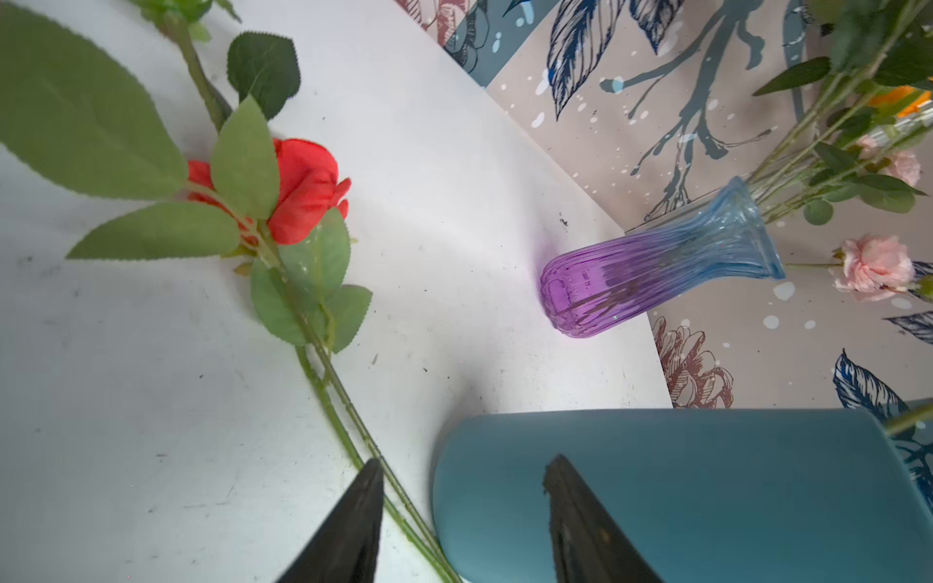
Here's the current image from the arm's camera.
the red rose at (x=312, y=193) ahead of fingertips along the gripper's axis (mm) = 111
the red rose at (x=312, y=193) up/down from approach axis (gripper frame) (mm; positive means up) = 51
left or right from the jaws to the red rose at (x=312, y=193) = left
